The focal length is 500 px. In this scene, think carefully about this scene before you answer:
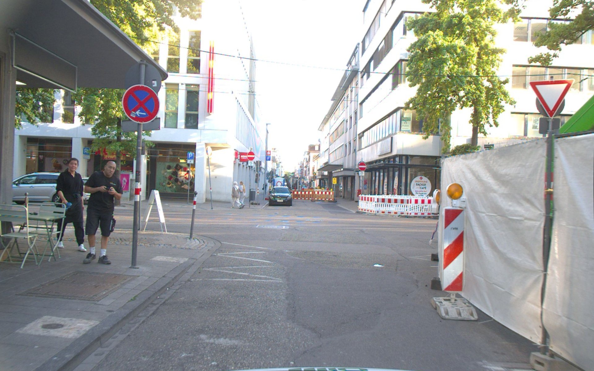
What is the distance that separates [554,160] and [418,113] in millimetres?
25774

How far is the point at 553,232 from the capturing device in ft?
14.3

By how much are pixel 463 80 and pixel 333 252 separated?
18611 mm

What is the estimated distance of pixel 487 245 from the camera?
18.8ft

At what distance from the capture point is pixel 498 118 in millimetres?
33702

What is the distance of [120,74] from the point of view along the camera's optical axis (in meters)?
10.5

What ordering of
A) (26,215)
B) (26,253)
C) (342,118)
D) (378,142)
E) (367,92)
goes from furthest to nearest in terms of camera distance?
(342,118)
(367,92)
(378,142)
(26,253)
(26,215)

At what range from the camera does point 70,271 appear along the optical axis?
25.1 ft

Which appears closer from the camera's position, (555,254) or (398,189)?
(555,254)

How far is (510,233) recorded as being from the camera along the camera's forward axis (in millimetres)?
5235

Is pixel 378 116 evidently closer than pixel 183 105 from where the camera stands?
No

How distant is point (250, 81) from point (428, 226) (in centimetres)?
3342

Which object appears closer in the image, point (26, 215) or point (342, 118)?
point (26, 215)

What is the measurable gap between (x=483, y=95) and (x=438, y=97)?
2.86m

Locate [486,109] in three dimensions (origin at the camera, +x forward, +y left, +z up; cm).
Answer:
(2916, -1080, 408)

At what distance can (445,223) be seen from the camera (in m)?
6.34

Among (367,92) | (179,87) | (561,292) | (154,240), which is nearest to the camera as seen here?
(561,292)

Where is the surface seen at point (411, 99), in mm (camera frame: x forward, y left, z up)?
(29900, -6565, 4733)

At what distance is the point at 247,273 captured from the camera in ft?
28.7

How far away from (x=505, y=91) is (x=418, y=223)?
50.3ft

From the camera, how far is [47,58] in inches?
352

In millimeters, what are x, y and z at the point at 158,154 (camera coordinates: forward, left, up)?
(36488, 10459, 1940)

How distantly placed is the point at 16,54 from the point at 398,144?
27835 millimetres
